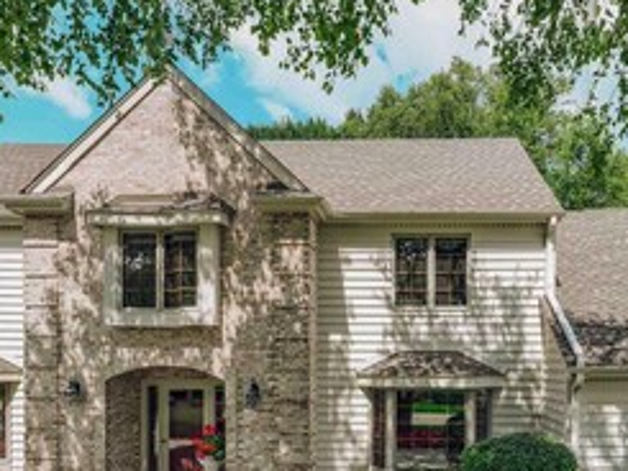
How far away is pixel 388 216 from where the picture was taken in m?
11.2

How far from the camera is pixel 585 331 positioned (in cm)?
1005

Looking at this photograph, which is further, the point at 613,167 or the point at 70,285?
the point at 613,167

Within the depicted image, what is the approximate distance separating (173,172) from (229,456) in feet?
18.1

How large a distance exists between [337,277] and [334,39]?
209 inches

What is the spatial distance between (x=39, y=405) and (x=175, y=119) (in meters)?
6.03

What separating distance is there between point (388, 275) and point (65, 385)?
259 inches

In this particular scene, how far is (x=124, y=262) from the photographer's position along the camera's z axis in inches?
437

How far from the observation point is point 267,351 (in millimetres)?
10405

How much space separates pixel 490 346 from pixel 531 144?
65.6 feet

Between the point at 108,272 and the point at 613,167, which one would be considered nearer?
the point at 108,272

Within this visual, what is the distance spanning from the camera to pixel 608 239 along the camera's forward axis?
44.8 feet

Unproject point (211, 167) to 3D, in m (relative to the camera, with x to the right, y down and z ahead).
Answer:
(-1.82, -1.16, 11.23)

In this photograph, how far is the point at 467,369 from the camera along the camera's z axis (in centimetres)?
1029

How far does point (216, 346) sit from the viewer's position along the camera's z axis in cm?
1062

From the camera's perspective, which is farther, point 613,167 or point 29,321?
point 613,167

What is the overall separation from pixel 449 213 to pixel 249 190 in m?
3.91

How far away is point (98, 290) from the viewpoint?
11157 mm

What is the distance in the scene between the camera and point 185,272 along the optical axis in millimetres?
10956

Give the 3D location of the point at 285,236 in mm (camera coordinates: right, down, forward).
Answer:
(-424, 123, 10713)

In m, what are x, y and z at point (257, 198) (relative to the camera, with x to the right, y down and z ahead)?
(-0.93, -0.58, 10.75)
